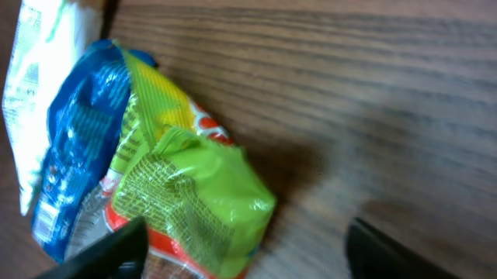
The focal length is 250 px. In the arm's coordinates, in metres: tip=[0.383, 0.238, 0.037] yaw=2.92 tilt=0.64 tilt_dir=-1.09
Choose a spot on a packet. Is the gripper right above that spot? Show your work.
Packet: at (59, 23)
Going straight down, the gripper lands at: (249, 228)
Error right in the picture ≈ -0.161 m
Error up in the picture ≈ 0.124 m
Picture right, in the arm's axes = (cos(yaw), sin(yaw)) = (cos(2.92), sin(2.92)) = (-0.976, 0.220)
Picture up, in the arm's axes = (-sin(yaw), cos(yaw)) = (-0.220, -0.976)
Move = error right · picture right + error up · picture up = -0.161 · (-0.976, 0.220) + 0.124 · (-0.220, -0.976) = (0.130, -0.156) m
Target = tip + move = (0.383, 0.238) + (0.130, -0.156) = (0.513, 0.082) m
Length of the move = √(0.130² + (-0.156)²) = 0.203 m
Lined up (within 0.02 m)? 0.203 ≥ 0.02, so no
